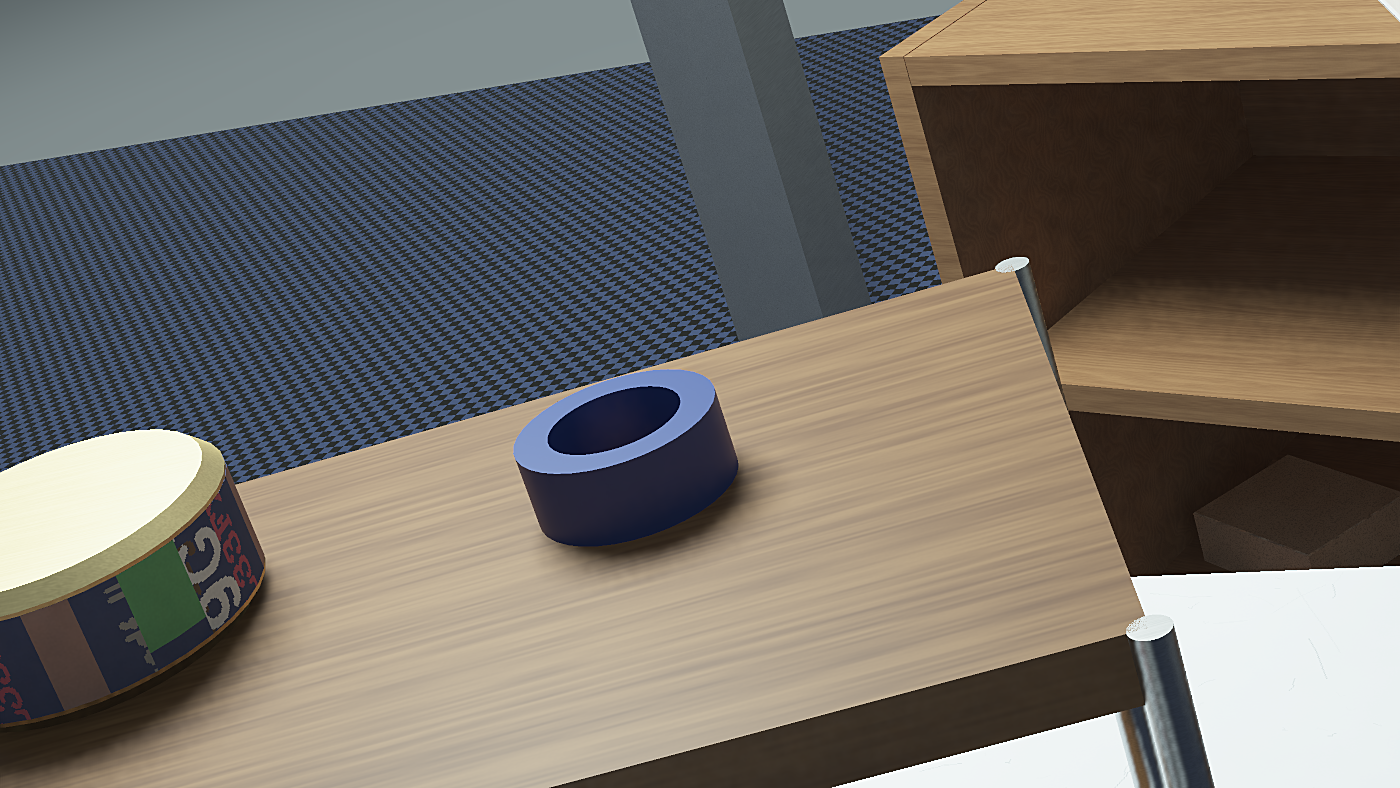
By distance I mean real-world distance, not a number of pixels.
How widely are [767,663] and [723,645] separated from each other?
0.047 ft

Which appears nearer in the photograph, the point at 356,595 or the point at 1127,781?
the point at 356,595

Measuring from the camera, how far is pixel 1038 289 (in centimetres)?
143.6

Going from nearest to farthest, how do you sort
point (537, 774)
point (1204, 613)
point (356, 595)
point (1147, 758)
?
1. point (537, 774)
2. point (356, 595)
3. point (1147, 758)
4. point (1204, 613)

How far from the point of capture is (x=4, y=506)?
1.894 ft

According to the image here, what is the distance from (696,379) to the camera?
1.853 feet

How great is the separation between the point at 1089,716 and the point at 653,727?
8.3 centimetres

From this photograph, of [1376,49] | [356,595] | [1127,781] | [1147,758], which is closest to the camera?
[356,595]

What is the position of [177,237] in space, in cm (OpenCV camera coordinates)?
(-110.0, -32.9, 513.2)

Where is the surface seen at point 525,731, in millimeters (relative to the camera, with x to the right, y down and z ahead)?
(-35, 67, 482)

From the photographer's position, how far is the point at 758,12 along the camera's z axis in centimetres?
310.8

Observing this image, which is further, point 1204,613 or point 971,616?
point 1204,613

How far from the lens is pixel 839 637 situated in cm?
47.9

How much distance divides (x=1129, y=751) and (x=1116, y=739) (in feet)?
0.58

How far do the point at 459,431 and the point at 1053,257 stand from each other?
0.86m

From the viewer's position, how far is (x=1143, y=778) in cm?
67.9

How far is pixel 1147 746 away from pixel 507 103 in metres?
4.72

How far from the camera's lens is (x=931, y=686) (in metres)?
0.45

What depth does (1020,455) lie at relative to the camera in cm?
52.5

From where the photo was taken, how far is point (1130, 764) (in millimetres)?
679

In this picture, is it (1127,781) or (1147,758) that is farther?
(1127,781)

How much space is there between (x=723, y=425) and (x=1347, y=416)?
0.77m

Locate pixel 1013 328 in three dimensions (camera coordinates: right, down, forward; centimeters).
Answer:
(7.5, -1.6, 58.5)
